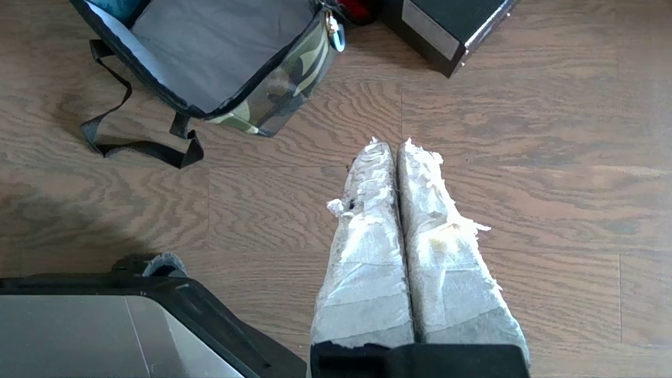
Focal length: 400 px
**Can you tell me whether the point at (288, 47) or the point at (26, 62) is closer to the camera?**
point at (288, 47)

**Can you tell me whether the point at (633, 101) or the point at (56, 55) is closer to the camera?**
point at (633, 101)

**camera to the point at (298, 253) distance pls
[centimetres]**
59.6

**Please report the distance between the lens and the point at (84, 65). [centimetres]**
64.6

